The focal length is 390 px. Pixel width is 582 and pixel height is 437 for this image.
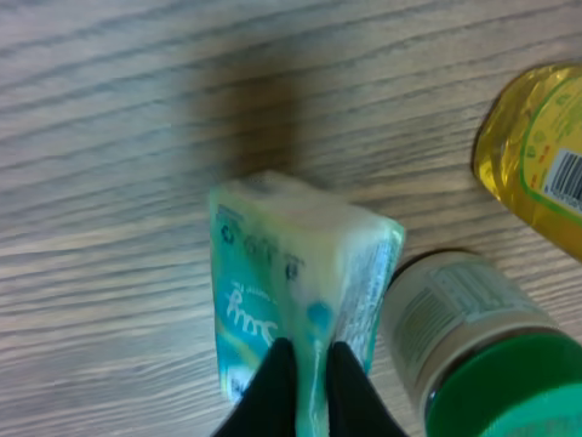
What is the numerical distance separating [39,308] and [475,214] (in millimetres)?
197

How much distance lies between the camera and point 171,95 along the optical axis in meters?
0.144

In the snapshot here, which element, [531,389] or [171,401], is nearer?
[531,389]

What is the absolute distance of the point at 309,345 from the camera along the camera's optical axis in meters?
0.085

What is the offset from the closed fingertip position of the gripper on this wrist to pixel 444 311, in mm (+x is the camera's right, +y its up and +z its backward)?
(52, -2, -54)

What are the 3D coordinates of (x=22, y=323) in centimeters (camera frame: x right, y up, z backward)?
(-11.4, -4.5, -17.6)

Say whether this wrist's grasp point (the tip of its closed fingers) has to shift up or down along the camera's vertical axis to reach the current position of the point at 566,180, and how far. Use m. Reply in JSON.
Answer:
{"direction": "up", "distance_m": 0.046}

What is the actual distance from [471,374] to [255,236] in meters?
0.087

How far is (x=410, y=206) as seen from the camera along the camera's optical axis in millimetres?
173

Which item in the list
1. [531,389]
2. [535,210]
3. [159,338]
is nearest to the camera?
[531,389]

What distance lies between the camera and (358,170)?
6.43 inches

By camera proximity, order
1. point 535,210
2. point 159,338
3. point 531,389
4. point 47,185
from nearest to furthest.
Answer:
point 531,389
point 535,210
point 47,185
point 159,338

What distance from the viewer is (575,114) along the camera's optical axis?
4.76 inches

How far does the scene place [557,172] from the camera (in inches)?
4.77

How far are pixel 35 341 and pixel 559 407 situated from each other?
205 mm

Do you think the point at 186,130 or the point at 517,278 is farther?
the point at 517,278

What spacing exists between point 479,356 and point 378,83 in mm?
106

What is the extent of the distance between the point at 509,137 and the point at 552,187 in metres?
0.030

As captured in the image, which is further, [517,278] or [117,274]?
[517,278]

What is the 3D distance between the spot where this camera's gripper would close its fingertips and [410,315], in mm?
79

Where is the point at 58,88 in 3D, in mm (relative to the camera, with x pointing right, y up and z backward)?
(-79, 45, -140)

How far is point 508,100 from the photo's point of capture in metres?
0.151

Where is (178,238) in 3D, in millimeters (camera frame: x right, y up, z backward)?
(-46, -8, -168)

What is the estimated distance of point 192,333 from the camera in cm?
18.8

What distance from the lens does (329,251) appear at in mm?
86

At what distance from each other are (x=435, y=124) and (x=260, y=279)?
10.5 cm

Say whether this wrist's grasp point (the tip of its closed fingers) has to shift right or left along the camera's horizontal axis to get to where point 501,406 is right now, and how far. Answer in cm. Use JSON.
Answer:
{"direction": "right", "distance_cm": 5.6}
